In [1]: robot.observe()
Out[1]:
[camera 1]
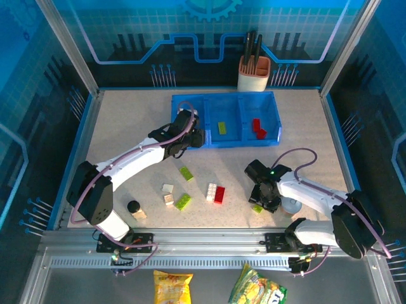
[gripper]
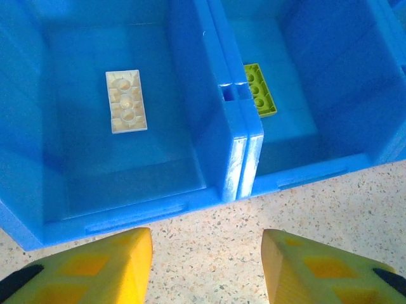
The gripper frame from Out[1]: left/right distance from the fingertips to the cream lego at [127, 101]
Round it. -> 3 inches left.
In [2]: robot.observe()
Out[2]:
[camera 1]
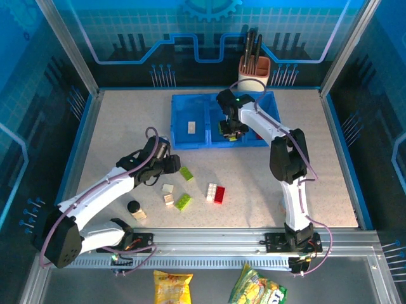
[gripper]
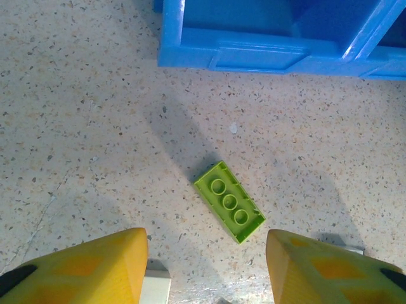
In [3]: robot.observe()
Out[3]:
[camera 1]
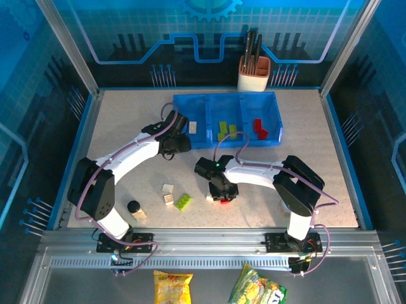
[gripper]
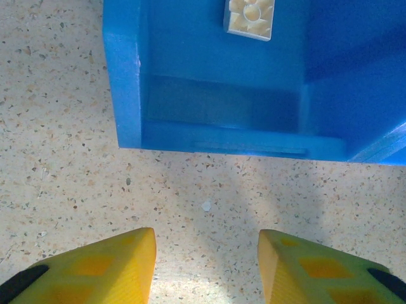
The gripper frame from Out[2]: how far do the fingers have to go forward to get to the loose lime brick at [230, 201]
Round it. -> 4 inches.
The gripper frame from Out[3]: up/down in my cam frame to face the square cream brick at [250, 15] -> Up.
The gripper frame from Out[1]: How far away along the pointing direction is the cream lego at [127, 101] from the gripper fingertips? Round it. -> 6 inches.
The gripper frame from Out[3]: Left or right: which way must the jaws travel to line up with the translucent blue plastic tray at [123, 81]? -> Left.
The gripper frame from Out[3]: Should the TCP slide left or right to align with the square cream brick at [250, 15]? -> Right.
